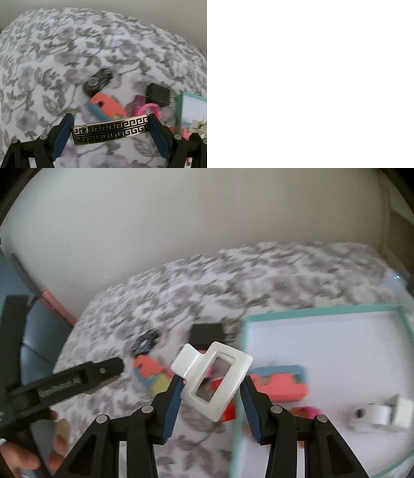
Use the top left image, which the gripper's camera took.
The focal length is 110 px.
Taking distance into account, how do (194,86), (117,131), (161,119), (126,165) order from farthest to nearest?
(194,86), (161,119), (126,165), (117,131)

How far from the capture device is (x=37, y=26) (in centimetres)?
35.5

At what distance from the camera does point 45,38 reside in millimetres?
314

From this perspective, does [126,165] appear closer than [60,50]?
Yes

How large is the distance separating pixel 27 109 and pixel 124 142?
8.94 inches

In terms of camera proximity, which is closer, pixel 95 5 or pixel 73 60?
pixel 73 60

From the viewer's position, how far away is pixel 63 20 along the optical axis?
0.362 m

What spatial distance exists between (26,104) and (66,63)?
145mm

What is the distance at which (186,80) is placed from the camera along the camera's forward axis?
25.2 centimetres

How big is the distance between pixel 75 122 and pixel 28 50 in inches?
11.22

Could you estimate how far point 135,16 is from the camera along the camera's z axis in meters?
0.390

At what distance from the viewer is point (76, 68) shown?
0.847 feet

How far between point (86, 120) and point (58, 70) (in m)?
0.139

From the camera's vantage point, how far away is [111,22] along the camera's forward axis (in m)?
0.351

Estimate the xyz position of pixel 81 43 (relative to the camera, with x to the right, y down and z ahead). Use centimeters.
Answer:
(-6.6, -11.7, 29.8)

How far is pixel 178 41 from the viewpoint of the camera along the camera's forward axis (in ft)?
1.081

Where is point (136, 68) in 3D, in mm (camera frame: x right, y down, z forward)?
(81, -40, 262)

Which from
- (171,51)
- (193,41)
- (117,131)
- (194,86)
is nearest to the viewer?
(117,131)

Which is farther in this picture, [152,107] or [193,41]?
[193,41]

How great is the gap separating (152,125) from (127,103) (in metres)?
0.130

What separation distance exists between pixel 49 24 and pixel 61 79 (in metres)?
0.285

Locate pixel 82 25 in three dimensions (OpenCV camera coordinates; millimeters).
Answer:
(-75, -204, 340)

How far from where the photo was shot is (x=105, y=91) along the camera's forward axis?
234 mm
